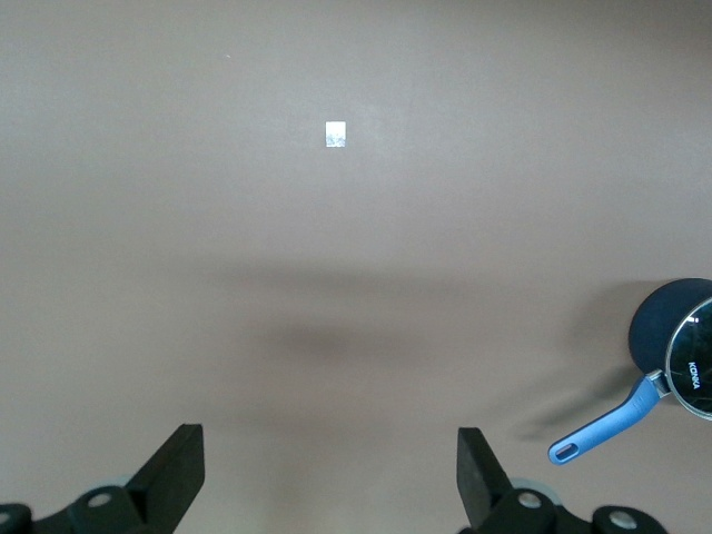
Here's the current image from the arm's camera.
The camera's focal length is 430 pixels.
Forward gap along the gripper's axis between gripper tips and the small white tag located at 337,136?
[1] 21.9 centimeters [2] 12.0 centimeters [3] 6.6 centimeters [4] 39.9 centimeters
-> 4
In this camera frame, is the small white tag located at 337,136 above or below where the gripper is pointing, i.e. should it move up or down?
[1] down [2] up
-> 2
